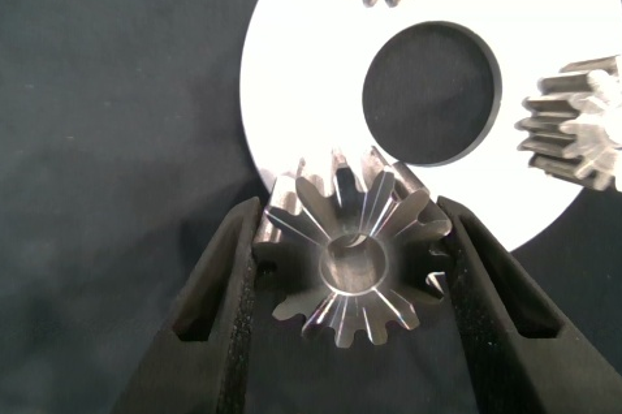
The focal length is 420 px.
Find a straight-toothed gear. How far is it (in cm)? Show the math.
Pixel: (607, 128)
Edge pixels: (610, 57), (610, 182)
Size in pixels = 182 - 57 = 125 px
Physical size ≈ 3.7 cm
Distance = focal length × physical size / size in pixels = 420 × 3.7 / 125 = 12.4 cm
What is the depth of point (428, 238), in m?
0.103
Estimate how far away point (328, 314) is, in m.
0.108
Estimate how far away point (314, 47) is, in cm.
14.8
